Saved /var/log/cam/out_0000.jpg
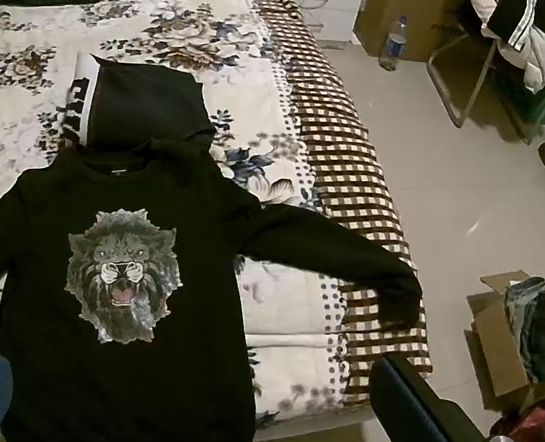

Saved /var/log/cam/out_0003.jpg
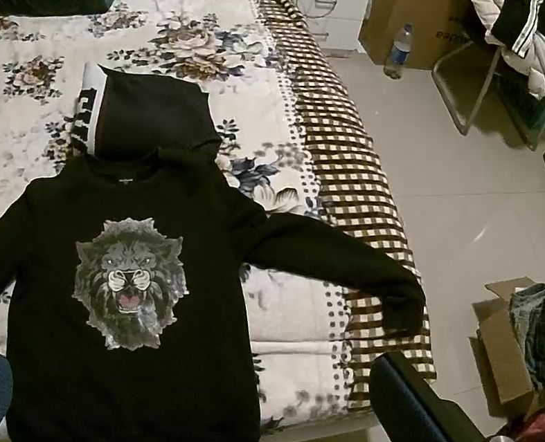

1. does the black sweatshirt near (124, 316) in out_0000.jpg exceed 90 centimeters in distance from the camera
no
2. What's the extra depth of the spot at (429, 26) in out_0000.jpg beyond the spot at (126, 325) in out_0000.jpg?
approximately 126.7 centimeters
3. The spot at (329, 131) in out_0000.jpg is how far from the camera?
approximately 95.1 centimeters
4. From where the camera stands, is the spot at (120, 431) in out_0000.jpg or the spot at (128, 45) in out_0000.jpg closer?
the spot at (120, 431) in out_0000.jpg
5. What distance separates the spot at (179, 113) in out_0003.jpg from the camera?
approximately 85.9 centimeters
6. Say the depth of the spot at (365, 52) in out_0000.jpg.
approximately 209.4 centimeters
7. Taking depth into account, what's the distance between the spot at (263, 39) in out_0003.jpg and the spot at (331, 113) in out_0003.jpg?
approximately 36.6 centimeters
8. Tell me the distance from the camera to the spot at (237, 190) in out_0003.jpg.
approximately 82.8 centimeters
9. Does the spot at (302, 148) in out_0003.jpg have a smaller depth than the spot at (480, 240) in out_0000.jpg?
yes
